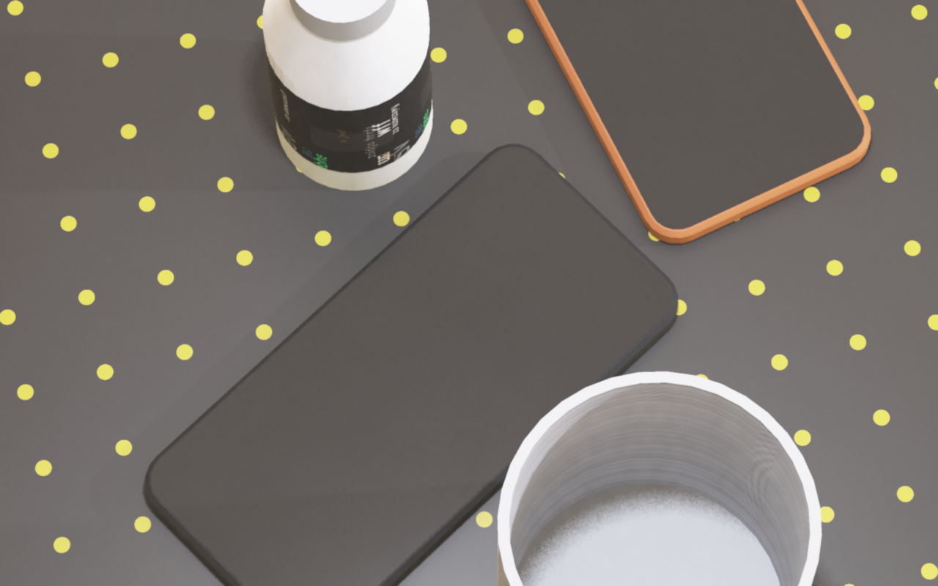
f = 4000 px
Q1. Give me the direct distance from the phone at pixel column 413, row 384 to pixel column 457, row 505. Measure in mm. A rough figure will do.
A1. 38 millimetres

Q2. Length of the straight line joining pixel column 323, row 167 and pixel column 866, row 216? Measure in mm. A rough figure will do.
A2. 161 millimetres

Q3. how about the phone at pixel column 413, row 384, is it farther than 2000 millimetres from the camera
Reply YES or NO.
A3. NO

Q4. Please tell me the depth of pixel column 457, row 505 as seen from the camera. Measure in mm. A rough figure will do.
A4. 1142 millimetres

Q5. If I drew a straight line from pixel column 788, row 100 to pixel column 428, row 212, how long would it be? Measure in mm. A rough figure will do.
A5. 112 millimetres

Q6. Give the depth of pixel column 866, row 216 relative to the camera. Measure in mm. A rough figure will do.
A6. 1179 millimetres

Q7. Could you estimate how far pixel column 788, row 100 is from the camera? Measure in mm. A rough figure will do.
A7. 1182 millimetres

